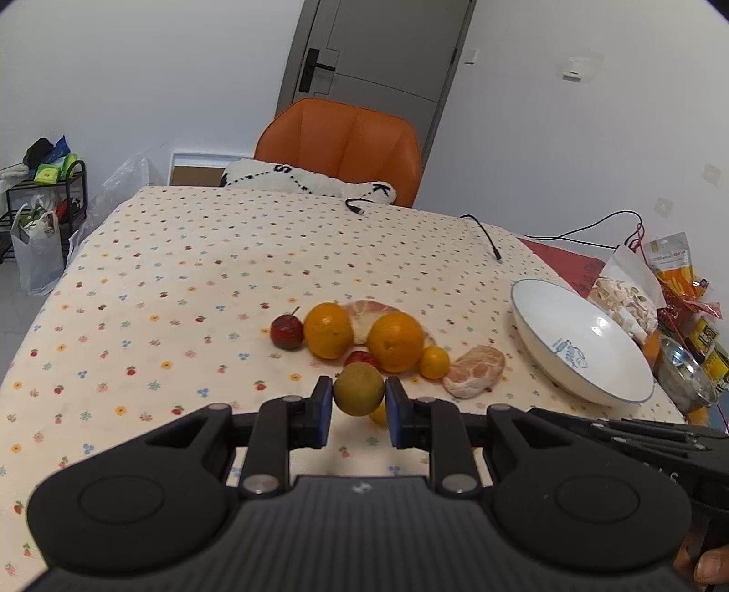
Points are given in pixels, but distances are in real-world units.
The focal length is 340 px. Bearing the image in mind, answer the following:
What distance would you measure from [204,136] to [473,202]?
1344 millimetres

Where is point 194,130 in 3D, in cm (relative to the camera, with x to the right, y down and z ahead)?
(-81.5, -84.9, 135.6)

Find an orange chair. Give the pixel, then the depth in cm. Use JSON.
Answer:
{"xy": [340, 146], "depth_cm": 92.8}

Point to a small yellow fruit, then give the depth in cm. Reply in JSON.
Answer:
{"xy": [434, 362], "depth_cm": 24.4}

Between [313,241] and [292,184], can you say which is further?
[292,184]

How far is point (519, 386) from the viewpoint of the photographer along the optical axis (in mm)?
272

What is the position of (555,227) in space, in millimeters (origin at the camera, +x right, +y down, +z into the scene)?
(701, -279, 1057)

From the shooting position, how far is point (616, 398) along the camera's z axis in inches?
8.77

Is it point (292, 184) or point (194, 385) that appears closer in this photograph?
point (194, 385)

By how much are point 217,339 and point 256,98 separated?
1.583 m

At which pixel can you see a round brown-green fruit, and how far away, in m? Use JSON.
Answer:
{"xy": [359, 394], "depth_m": 0.143}

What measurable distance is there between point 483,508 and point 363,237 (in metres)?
0.412

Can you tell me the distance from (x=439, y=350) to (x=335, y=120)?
881mm

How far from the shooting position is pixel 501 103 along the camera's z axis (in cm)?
123.9

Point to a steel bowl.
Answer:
[684,378]

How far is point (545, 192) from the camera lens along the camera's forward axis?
42.72 inches

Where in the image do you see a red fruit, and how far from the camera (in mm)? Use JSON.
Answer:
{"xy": [286, 331], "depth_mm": 234}

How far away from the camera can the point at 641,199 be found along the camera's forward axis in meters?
0.717

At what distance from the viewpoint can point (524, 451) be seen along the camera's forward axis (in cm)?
6.8

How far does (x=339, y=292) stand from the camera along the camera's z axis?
32.2 centimetres

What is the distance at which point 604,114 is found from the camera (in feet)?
2.575

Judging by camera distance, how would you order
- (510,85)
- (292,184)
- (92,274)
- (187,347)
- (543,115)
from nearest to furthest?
(187,347)
(92,274)
(292,184)
(543,115)
(510,85)
